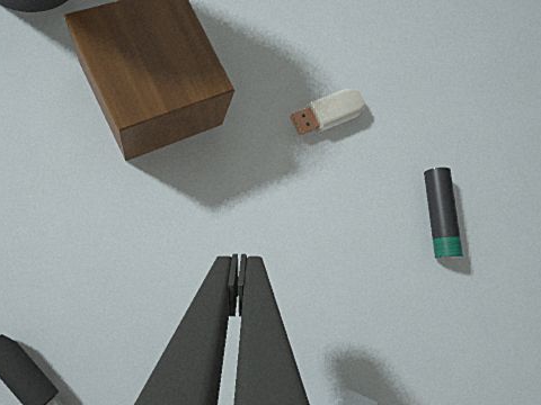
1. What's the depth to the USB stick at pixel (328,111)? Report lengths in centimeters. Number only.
22.7
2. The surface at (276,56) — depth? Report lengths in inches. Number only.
9.4
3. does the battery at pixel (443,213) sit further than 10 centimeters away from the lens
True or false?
true
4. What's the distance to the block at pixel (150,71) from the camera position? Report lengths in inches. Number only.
6.9
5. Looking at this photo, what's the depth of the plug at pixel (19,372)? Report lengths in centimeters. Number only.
16.2
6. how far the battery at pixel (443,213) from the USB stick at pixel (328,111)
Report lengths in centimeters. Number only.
8.4
